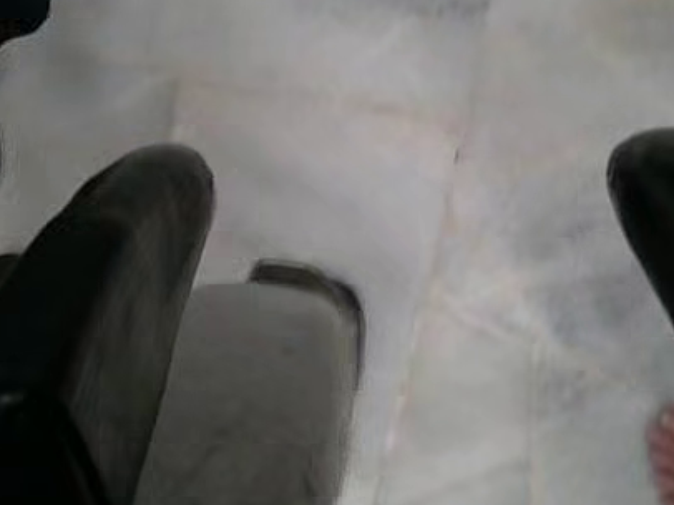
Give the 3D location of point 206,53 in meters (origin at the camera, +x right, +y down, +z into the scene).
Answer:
(-0.123, -0.189, 0.625)

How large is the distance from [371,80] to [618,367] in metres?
0.344

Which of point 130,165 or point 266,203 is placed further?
point 266,203

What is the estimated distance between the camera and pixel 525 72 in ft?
2.037

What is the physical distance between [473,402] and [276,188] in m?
0.265

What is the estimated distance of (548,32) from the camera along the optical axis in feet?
2.035

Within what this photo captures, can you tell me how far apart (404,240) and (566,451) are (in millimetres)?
237

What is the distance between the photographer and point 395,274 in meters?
0.623

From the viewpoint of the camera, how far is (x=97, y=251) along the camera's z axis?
66 mm

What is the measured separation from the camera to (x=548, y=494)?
2.055ft

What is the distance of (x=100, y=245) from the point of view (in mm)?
67

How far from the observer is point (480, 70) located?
0.620m

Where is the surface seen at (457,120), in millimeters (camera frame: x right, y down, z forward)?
(112, -122, 619)

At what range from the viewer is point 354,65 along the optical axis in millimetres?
621

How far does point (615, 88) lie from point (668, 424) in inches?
11.90

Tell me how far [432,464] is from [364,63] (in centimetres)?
37.2

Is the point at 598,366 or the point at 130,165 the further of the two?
the point at 598,366

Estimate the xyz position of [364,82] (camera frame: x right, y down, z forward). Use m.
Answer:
(0.026, -0.159, 0.621)

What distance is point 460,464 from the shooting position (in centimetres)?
62.8

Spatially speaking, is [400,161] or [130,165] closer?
[130,165]

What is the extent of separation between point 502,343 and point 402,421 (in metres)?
0.115
